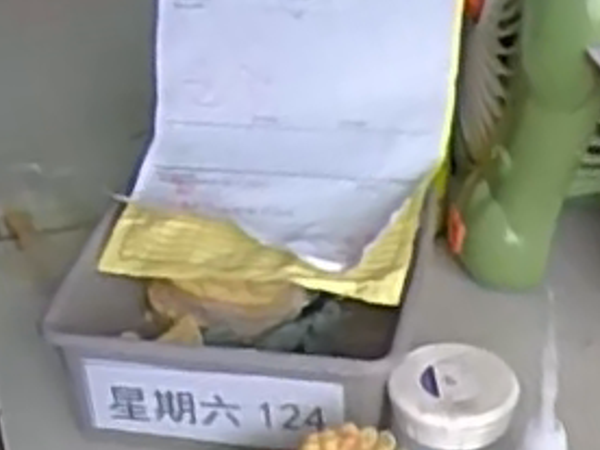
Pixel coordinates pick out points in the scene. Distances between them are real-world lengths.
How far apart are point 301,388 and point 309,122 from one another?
0.504ft

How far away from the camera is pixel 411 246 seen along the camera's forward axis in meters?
0.567

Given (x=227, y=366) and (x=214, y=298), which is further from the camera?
(x=214, y=298)

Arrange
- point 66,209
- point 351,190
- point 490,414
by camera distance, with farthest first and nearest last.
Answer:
point 66,209 > point 351,190 > point 490,414

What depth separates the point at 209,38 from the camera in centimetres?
62.9

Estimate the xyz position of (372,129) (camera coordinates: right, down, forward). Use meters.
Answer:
(0.034, -0.045, 0.608)

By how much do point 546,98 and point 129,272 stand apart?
20.6cm

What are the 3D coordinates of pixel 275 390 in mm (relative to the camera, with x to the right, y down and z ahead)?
(-10, 67, 518)

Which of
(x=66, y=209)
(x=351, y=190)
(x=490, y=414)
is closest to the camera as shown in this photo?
(x=490, y=414)

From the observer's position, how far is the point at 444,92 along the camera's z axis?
607 millimetres

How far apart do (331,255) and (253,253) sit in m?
0.035

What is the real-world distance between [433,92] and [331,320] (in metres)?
0.117

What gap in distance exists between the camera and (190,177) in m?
0.612

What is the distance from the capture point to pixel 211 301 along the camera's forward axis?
1.958 ft

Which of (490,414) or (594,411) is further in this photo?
(594,411)

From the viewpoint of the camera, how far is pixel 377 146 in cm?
60.2

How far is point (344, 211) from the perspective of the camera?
0.581m

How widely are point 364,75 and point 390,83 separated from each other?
0.044 feet

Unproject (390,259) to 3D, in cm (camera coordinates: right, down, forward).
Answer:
(3.9, 1.5, 55.8)

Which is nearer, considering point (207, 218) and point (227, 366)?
point (227, 366)

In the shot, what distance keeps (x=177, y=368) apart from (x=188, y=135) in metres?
0.143

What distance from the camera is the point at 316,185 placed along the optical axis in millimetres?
596

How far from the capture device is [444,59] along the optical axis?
1.981 ft
